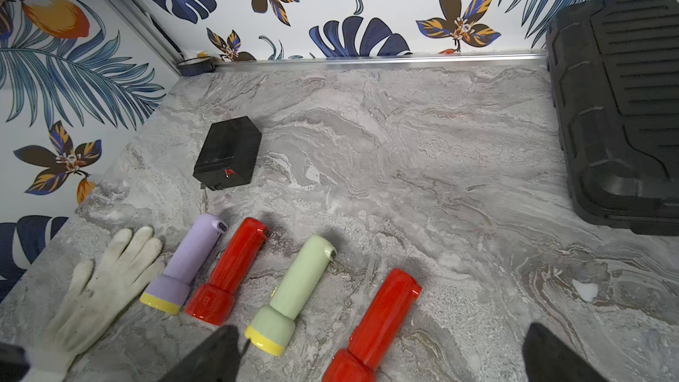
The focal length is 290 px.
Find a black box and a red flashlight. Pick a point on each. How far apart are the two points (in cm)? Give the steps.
Black box: at (224, 166), depth ~ 43.3 cm
Red flashlight: at (348, 380), depth ~ 25.6 cm
Difference across the image ~ 27.5 cm
Depth difference = 43.3 - 25.6 = 17.7 cm
Distance = sqrt(difference across the image**2 + depth difference**2) = sqrt(27.5**2 + 17.7**2) = 32.7 cm
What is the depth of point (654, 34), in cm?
31.9
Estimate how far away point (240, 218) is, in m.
0.433
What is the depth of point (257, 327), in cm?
29.5
